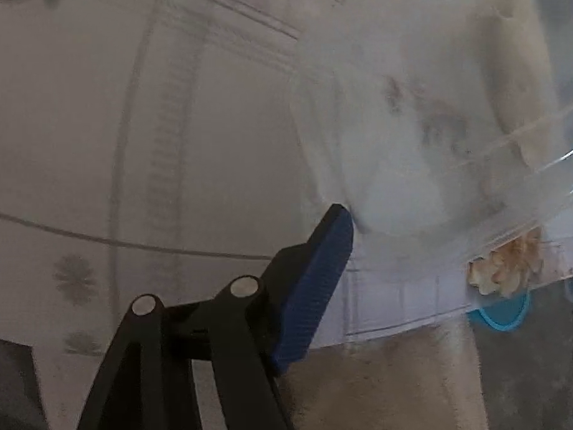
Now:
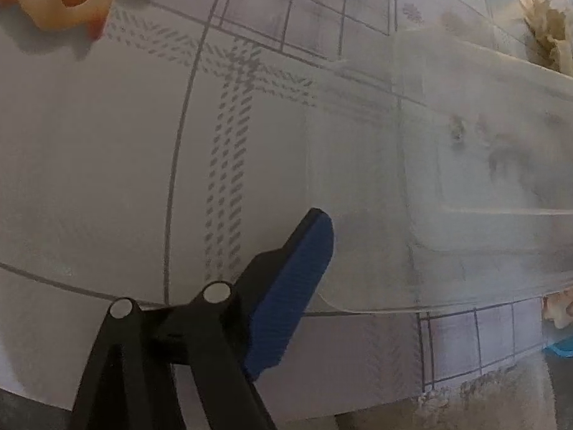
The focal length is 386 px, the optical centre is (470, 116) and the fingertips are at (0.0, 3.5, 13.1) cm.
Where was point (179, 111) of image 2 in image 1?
[135, 60]
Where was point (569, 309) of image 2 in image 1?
[495, 277]
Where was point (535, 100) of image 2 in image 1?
[478, 72]
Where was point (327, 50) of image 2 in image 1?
[277, 10]
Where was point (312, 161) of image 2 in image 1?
[254, 114]
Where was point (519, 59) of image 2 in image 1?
[465, 32]
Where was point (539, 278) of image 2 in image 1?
[465, 244]
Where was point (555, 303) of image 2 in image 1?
[481, 269]
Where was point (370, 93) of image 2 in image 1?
[314, 54]
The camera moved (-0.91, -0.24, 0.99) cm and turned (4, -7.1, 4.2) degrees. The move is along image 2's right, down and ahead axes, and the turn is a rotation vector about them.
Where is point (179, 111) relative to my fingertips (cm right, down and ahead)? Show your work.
In image 1: (135, 60)
Lens distortion: too large to triangulate
Depth by eye ≈ 9.9 cm
Right of the camera ≈ -9.4 cm
Down from the camera ≈ -0.2 cm
From the fingertips = (right, down, depth) − fingertips = (-9.4, -0.2, 9.9) − (0.0, 3.5, 13.1) = (-9.4, -3.7, -3.2) cm
Would closing now pinch that exact spot? no
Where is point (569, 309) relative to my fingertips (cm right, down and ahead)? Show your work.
In image 1: (495, 277)
Lens distortion: too large to triangulate
Depth by eye ≈ 22.5 cm
Right of the camera ≈ 6.5 cm
Down from the camera ≈ 12.7 cm
From the fingertips = (right, down, depth) − fingertips = (6.5, 12.7, 22.5) − (0.0, 3.5, 13.1) = (6.5, 9.2, 9.4) cm
Would closing now pinch that exact spot? no
